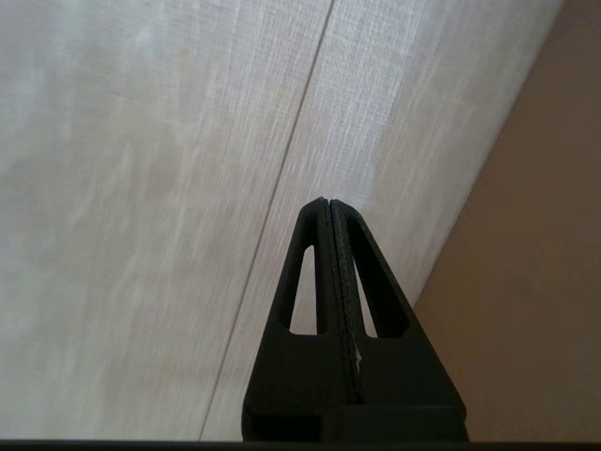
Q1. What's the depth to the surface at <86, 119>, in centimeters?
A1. 16.5 centimeters.

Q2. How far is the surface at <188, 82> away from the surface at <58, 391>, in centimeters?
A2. 17.0 centimeters.

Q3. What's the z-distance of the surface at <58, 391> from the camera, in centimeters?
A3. 20.7 centimeters.

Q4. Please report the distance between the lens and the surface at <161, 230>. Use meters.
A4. 0.186 meters.

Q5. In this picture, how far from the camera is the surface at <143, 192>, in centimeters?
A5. 17.9 centimeters.

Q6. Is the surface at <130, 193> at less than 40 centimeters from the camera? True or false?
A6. True.

